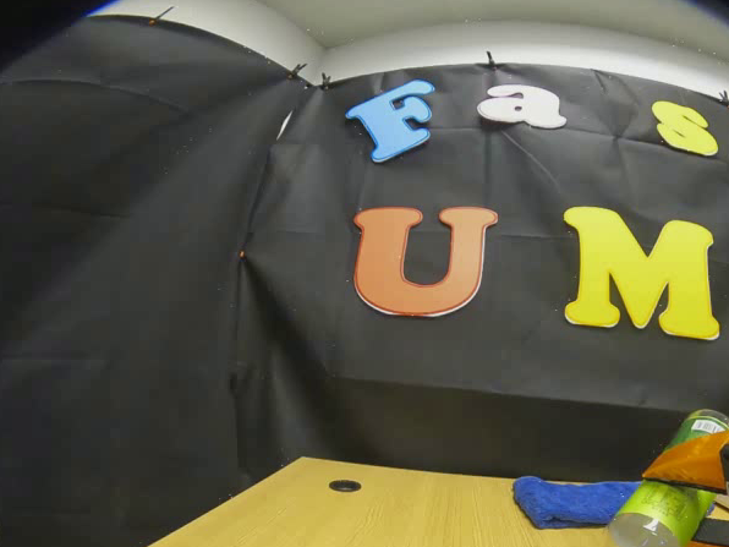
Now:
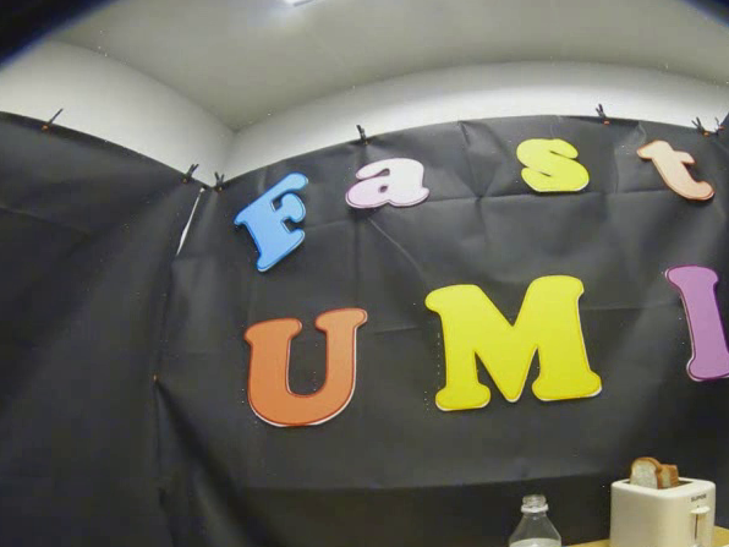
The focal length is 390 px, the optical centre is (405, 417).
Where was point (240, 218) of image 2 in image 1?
[353, 113]
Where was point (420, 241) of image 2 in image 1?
[557, 161]
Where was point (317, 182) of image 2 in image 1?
[442, 92]
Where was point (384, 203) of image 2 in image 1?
[520, 121]
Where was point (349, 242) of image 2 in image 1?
[479, 149]
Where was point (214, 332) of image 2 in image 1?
[317, 213]
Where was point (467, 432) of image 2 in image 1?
[592, 349]
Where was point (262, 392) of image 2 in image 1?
[371, 276]
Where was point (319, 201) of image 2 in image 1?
[445, 108]
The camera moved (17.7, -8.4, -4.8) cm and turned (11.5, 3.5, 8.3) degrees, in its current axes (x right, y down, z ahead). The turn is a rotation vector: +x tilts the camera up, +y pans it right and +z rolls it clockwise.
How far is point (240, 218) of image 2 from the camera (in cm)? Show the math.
Same point in image 1: (353, 113)
Lens distortion: too large to triangulate
Depth ≈ 99.0 cm
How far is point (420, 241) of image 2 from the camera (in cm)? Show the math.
Same point in image 1: (557, 161)
Lens distortion: too large to triangulate
Depth ≈ 83.6 cm
